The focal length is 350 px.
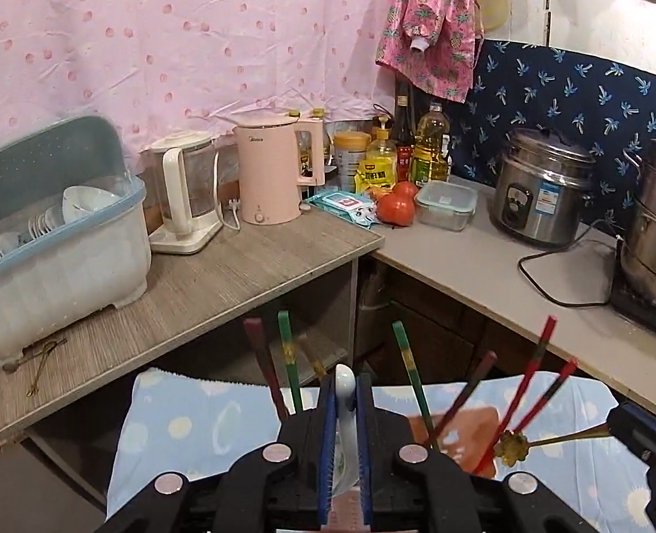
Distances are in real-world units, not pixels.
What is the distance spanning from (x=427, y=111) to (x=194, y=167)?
67.0 cm

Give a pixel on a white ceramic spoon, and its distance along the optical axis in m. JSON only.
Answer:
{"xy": [346, 407], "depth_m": 0.115}

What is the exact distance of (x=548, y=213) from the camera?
712mm

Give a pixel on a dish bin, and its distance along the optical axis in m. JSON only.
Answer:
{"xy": [45, 257], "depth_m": 0.386}

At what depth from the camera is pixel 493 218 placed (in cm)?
91.4

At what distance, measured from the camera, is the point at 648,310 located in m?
0.49

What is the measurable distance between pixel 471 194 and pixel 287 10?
0.70m

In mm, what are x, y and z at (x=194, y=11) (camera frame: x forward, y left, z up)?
(593, 301, 570)

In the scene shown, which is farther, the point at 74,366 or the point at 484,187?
the point at 484,187

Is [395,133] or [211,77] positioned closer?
[211,77]

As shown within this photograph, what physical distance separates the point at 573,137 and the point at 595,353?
686 mm

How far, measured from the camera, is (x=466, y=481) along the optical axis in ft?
0.19

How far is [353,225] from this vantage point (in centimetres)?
79.0

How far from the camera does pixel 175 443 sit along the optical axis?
374mm

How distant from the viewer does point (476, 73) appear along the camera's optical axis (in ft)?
3.15

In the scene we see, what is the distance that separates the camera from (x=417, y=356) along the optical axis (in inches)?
37.46

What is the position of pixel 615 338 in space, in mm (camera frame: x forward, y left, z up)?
(492, -537, -124)

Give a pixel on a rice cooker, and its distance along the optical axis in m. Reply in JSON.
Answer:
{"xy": [541, 196], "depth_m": 0.701}

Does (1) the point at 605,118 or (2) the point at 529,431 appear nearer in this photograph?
(2) the point at 529,431

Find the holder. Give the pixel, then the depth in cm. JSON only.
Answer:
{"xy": [465, 436], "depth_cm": 29.2}

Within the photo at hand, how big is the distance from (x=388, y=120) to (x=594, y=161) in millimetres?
628
